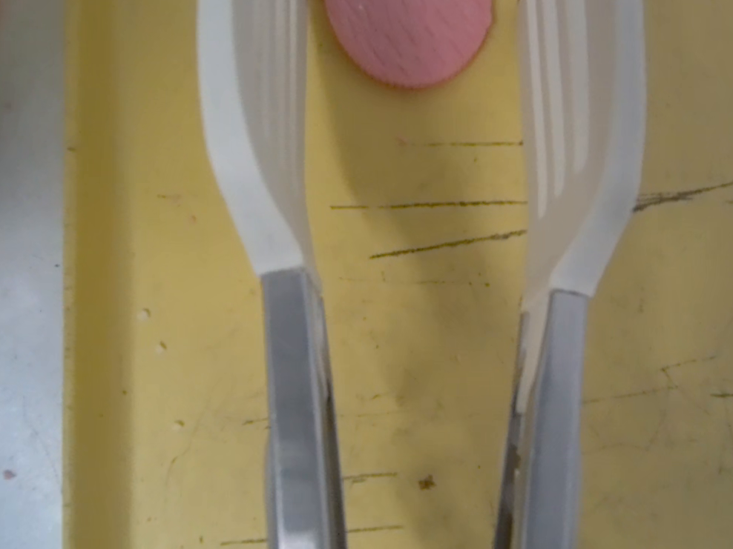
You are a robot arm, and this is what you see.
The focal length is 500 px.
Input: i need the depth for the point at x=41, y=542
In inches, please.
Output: Around 5.2in.
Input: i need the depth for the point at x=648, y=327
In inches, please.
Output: Around 5.1in.
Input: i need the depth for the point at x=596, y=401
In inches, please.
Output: Around 5.0in.
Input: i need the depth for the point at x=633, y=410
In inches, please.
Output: Around 5.0in.
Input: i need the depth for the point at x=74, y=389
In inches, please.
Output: Around 4.8in.
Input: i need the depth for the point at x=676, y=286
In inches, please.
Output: Around 5.1in.
